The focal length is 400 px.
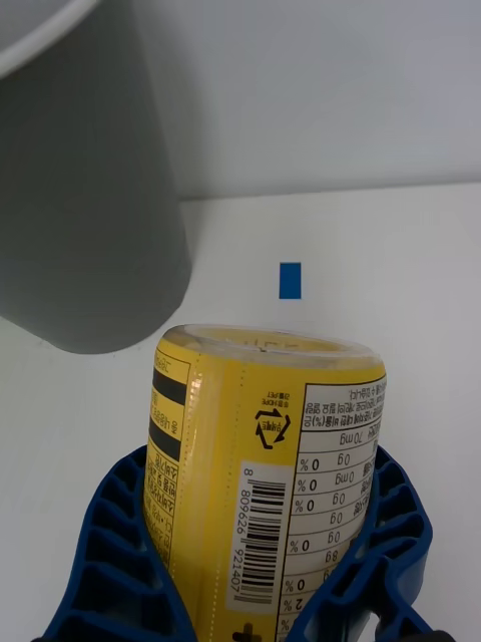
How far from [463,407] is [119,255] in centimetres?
25.9

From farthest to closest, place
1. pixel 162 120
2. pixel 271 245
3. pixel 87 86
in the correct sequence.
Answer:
pixel 271 245 > pixel 162 120 > pixel 87 86

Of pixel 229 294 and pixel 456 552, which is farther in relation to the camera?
pixel 229 294

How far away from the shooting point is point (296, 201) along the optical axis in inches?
15.44

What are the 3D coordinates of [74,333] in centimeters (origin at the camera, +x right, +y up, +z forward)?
(-11.8, -0.7, 28.6)

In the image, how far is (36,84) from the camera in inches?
5.27

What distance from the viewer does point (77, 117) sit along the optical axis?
156 millimetres

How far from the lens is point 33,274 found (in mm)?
208

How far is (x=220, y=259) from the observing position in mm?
371

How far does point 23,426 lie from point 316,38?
36.3 centimetres

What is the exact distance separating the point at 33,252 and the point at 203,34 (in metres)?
0.195

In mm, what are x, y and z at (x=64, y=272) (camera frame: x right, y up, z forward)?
(-95, 29, 217)

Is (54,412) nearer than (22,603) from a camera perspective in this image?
No

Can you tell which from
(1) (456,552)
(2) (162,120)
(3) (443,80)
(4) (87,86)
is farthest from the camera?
(2) (162,120)

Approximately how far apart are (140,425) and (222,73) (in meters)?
0.274

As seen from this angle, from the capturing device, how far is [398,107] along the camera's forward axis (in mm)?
308

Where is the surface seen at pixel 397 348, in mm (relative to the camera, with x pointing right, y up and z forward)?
(126, -19, 309)

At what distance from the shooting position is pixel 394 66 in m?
0.280

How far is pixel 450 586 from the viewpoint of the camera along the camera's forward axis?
23.6 centimetres

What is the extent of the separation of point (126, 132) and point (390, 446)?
0.256 metres

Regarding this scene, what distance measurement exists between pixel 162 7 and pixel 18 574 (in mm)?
392

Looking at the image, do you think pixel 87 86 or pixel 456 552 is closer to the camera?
pixel 87 86

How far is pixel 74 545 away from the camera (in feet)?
0.893
